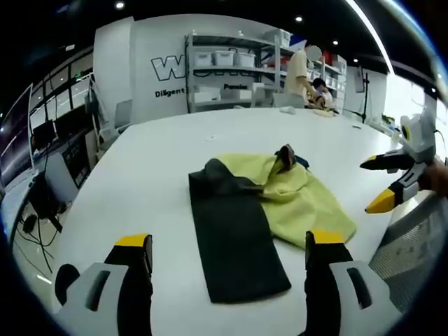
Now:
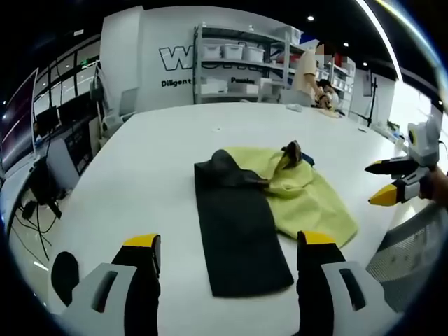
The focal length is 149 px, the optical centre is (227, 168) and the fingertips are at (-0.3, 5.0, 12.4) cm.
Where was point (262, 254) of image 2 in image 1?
[258, 260]
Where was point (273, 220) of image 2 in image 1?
[268, 226]
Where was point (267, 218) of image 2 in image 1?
[262, 223]
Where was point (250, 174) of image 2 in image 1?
[244, 180]
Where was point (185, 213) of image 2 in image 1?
[181, 222]
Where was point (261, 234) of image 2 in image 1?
[257, 240]
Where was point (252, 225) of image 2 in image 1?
[247, 232]
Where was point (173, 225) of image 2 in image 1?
[169, 233]
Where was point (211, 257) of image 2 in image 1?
[208, 265]
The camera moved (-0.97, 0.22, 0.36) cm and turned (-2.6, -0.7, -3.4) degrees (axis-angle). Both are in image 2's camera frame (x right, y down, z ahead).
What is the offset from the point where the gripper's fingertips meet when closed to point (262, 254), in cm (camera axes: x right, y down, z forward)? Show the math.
Match in image 1: (258, 260)
Lens distortion: too large to triangulate
Estimated depth ≈ 17.0 cm
Right of the camera ≈ 4.6 cm
Down from the camera ≈ 11.5 cm
From the fingertips = (right, down, depth) − fingertips = (4.6, 11.5, 17.0) − (-0.3, 5.0, 12.4) = (4.9, 6.5, 4.6) cm
Between the fingers? no
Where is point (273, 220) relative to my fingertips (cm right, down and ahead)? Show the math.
Match in image 1: (268, 226)
Lens distortion: small
Corrected for the turn = (268, 226) rotated by (2.6, 0.7, 3.4) degrees = (266, 221)
Disparity in x = 266 − 273 = -7 px, too small to triangulate
Estimated depth ≈ 20.8 cm
Right of the camera ≈ 6.9 cm
Down from the camera ≈ 8.0 cm
From the fingertips = (right, down, depth) − fingertips = (6.9, 8.0, 20.8) − (-0.3, 5.0, 12.4) = (7.2, 3.0, 8.4) cm
Between the fingers? no
